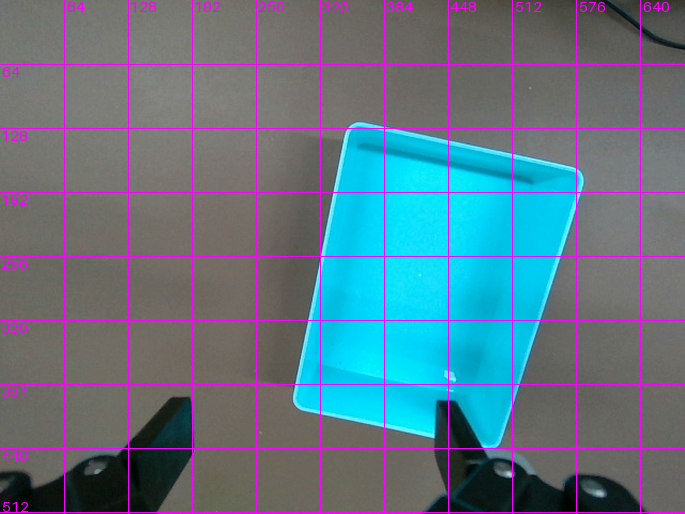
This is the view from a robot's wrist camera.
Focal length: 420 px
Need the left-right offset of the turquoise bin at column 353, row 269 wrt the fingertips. Right: 2.6 cm.
